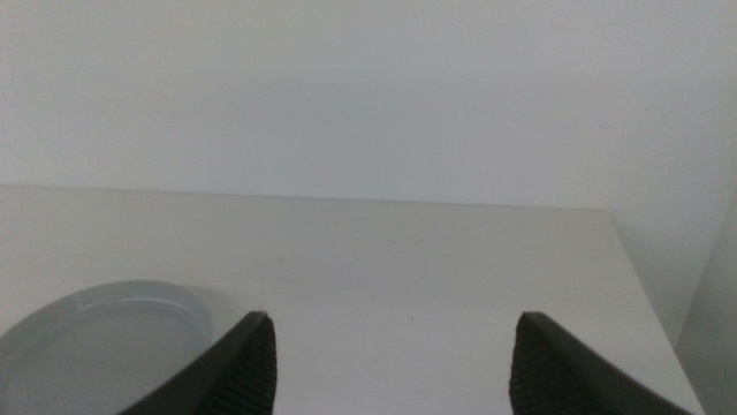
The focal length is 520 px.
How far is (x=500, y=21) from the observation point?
560 mm

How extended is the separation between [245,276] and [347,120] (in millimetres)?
223

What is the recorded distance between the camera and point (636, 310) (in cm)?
49.4

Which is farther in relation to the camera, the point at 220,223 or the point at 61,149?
the point at 61,149

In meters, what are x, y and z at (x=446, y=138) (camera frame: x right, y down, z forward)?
(0.104, -0.086, 0.632)

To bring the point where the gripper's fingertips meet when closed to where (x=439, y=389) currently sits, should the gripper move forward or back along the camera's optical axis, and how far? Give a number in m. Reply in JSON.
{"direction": "forward", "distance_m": 0.301}

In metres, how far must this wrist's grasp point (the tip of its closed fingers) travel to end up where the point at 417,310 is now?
0.39

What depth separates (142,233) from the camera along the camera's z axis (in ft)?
2.06

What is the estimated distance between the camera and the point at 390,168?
0.66 m

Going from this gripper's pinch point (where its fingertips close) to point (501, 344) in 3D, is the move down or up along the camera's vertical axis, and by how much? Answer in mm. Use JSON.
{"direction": "down", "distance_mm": 86}

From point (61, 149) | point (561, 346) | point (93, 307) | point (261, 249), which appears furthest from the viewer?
point (61, 149)

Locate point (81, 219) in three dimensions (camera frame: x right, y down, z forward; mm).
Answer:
(-352, 12, 659)

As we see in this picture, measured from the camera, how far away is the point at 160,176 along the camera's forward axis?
71.3 centimetres

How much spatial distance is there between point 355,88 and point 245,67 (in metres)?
0.13

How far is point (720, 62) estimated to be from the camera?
554 millimetres

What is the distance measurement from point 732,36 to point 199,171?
63.8 centimetres

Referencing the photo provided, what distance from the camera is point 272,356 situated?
0.11 meters

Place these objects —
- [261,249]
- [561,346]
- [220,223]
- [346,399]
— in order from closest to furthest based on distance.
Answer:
1. [561,346]
2. [346,399]
3. [261,249]
4. [220,223]

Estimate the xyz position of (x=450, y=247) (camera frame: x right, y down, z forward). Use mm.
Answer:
(102, 42, 592)

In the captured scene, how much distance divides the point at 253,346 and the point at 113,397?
1.262 ft

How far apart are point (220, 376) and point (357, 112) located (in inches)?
22.11

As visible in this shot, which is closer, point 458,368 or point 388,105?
point 458,368

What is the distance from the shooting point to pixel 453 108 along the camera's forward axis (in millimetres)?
613

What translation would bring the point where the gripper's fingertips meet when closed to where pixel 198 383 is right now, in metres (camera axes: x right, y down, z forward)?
(-0.033, -0.004, -0.035)

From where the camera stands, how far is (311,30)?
586 millimetres

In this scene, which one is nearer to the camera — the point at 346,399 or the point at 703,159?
the point at 346,399

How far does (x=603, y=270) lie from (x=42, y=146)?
0.73 meters
